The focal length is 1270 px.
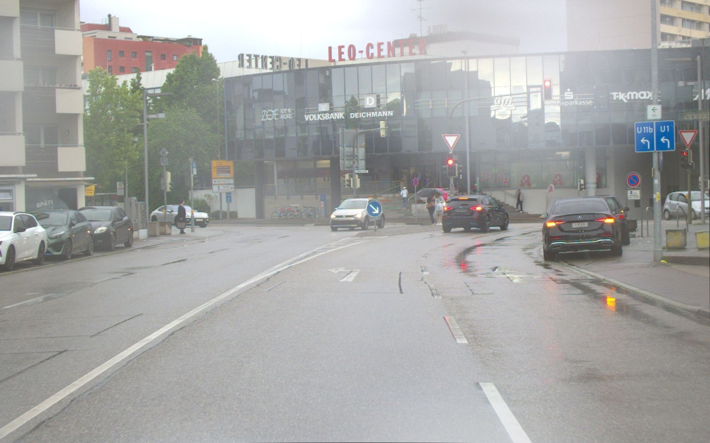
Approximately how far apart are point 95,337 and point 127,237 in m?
29.1

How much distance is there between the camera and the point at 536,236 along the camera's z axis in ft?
88.7

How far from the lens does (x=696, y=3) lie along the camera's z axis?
26049 mm

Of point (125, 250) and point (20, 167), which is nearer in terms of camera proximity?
point (125, 250)

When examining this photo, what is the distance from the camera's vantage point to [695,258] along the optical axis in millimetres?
26254

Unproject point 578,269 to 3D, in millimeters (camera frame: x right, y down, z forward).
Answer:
(4758, 1103, 26662)

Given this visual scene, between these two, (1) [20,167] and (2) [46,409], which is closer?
(2) [46,409]

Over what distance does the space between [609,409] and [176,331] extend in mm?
6231

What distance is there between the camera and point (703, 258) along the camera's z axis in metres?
26.2

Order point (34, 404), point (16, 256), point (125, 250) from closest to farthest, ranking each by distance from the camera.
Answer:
point (34, 404), point (16, 256), point (125, 250)

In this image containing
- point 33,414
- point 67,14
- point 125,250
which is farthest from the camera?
point 67,14

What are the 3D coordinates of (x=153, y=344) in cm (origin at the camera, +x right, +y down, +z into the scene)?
(-206, 131, 1308)

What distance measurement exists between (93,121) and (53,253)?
27931 mm

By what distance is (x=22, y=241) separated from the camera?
1230 inches

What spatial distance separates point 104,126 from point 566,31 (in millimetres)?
47390

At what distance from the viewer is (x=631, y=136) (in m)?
26.8

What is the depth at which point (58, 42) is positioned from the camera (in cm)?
5925

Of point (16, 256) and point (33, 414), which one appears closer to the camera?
point (33, 414)

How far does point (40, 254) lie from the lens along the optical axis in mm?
32739

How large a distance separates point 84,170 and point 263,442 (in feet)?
179

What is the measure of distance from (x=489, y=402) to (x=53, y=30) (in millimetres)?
52932

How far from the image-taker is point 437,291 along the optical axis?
20.3 metres

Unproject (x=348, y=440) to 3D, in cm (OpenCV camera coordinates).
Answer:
(-3, 141, 799)
